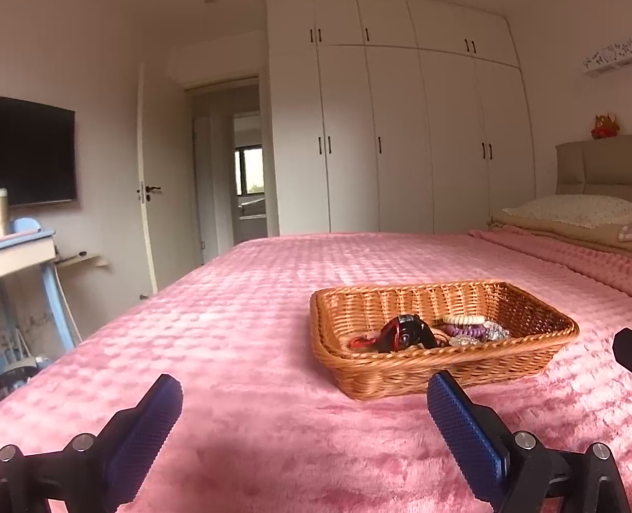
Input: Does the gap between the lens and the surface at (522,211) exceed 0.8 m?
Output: Yep
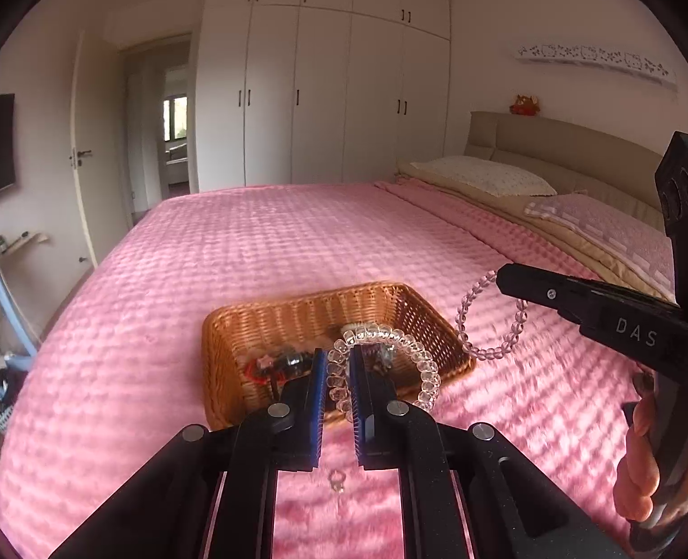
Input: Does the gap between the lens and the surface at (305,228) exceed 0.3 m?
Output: Yep
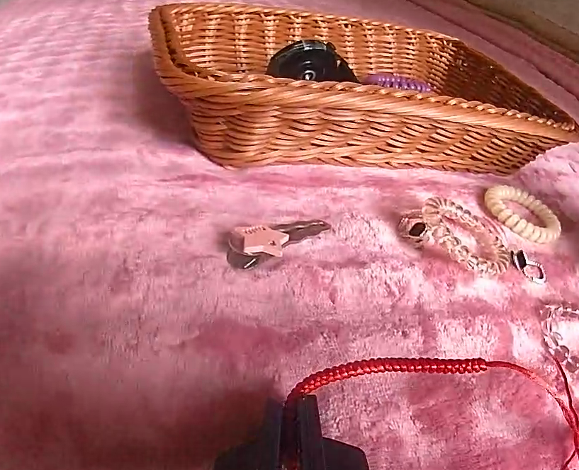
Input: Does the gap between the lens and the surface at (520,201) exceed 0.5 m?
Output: Nope
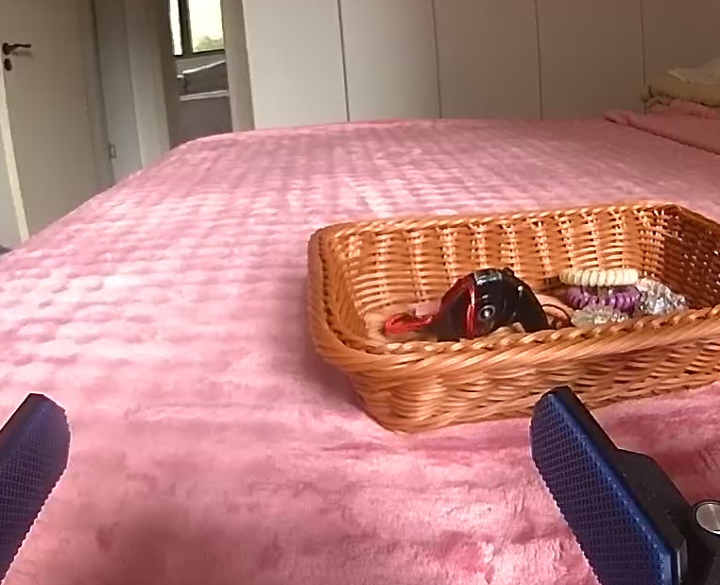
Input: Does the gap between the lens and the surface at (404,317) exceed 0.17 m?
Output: Yep
